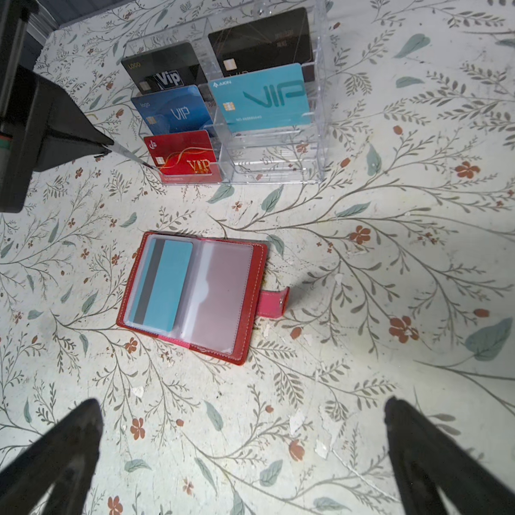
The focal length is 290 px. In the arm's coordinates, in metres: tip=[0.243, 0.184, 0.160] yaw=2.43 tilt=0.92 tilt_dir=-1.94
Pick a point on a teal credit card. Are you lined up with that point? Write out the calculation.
Teal credit card: at (153, 313)
Spot straight below the gripper: (320, 391)
Offset right in the image ≈ -0.157 m
Offset up in the image ≈ 0.065 m
Image right, in the arm's axes = (cos(yaw), sin(yaw)) = (cos(2.43), sin(2.43)) = (-0.757, 0.653)
Image up, in the arm's axes = (-sin(yaw), cos(yaw)) = (-0.653, -0.757)
Move = offset right × image right + offset up × image up = -0.157 × (-0.757, 0.653) + 0.065 × (-0.653, -0.757) = (0.076, -0.152) m
New position = tip + move = (0.243, 0.184) + (0.076, -0.152) = (0.319, 0.032) m
Length of the move = √(0.076² + (-0.152)²) = 0.170 m
Lined up (within 0.02 m)? 0.170 ≥ 0.02, so no
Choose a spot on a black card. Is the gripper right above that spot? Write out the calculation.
Black card: at (270, 41)
Spot straight below the gripper: (320, 391)
Offset right in the image ≈ 0.000 m
Offset up in the image ≈ 0.248 m
Image right, in the arm's axes = (cos(yaw), sin(yaw)) = (cos(2.43), sin(2.43)) = (-0.757, 0.653)
Image up, in the arm's axes = (-sin(yaw), cos(yaw)) = (-0.653, -0.757)
Move = offset right × image right + offset up × image up = 0.000 × (-0.757, 0.653) + 0.248 × (-0.653, -0.757) = (-0.162, -0.188) m
New position = tip + move = (0.243, 0.184) + (-0.162, -0.188) = (0.081, -0.004) m
Length of the move = √((-0.162)² + (-0.188)²) = 0.248 m
Lined up (within 0.02 m)? 0.248 ≥ 0.02, so no
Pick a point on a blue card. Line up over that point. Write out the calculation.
Blue card: at (262, 99)
Spot straight below the gripper: (320, 391)
Offset right in the image ≈ -0.019 m
Offset up in the image ≈ 0.227 m
Image right, in the arm's axes = (cos(yaw), sin(yaw)) = (cos(2.43), sin(2.43)) = (-0.757, 0.653)
Image up, in the arm's axes = (-sin(yaw), cos(yaw)) = (-0.653, -0.757)
Move = offset right × image right + offset up × image up = -0.019 × (-0.757, 0.653) + 0.227 × (-0.653, -0.757) = (-0.134, -0.184) m
New position = tip + move = (0.243, 0.184) + (-0.134, -0.184) = (0.109, 0.000) m
Length of the move = √((-0.134)² + (-0.184)²) = 0.228 m
Lined up before moving (within 0.02 m)? 0.228 ≥ 0.02, so no
